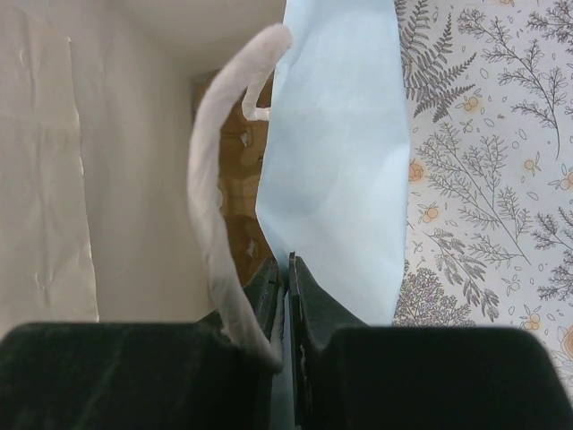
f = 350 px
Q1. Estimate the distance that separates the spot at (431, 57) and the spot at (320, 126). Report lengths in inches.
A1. Just about 9.6 inches.

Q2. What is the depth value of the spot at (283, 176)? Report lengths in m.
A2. Close to 0.142 metres.

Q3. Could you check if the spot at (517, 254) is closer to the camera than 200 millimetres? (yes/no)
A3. No.

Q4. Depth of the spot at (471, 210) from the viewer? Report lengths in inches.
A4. Somewhere near 13.2 inches.

